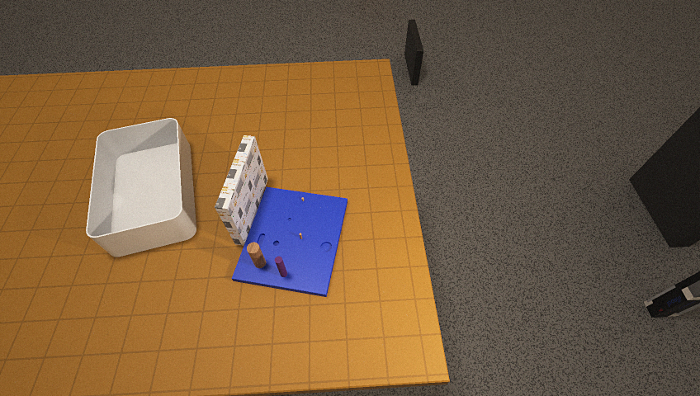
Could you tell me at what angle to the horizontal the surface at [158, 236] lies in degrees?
90°

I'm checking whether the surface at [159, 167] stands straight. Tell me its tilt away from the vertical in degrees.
90°

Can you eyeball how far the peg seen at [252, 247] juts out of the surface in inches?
2.3 inches

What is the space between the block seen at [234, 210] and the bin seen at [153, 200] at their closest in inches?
3.3 inches

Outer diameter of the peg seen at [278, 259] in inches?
0.5 inches

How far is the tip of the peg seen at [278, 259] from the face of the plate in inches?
2.3 inches

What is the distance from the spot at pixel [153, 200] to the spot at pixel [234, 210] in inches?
9.6 inches

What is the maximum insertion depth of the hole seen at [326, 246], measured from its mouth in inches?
0.2 inches

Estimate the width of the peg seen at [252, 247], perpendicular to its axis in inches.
0.8 inches

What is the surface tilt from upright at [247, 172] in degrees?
0°

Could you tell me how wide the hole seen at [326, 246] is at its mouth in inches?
0.8 inches

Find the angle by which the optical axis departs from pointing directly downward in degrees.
35°

